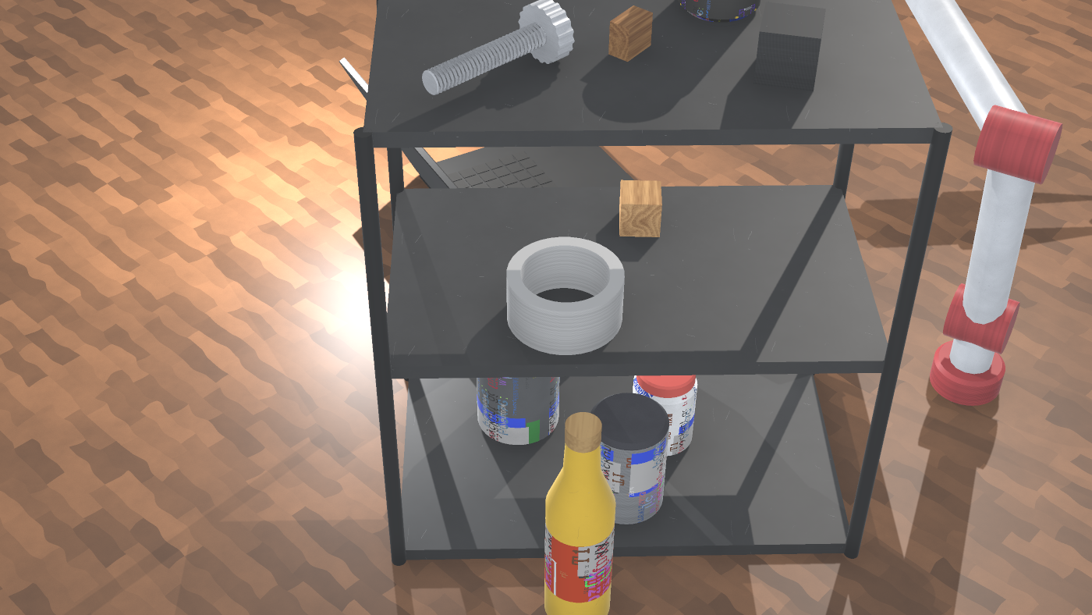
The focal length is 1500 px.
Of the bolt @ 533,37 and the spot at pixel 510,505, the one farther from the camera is the spot at pixel 510,505.
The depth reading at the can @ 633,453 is 1.36 metres.
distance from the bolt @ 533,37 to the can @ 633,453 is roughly 0.41 metres
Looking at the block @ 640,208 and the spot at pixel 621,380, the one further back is the spot at pixel 621,380.
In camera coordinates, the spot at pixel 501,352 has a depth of 1.26 metres.
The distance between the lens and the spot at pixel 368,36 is 2.13 metres.
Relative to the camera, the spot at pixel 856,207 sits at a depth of 1.83 metres.
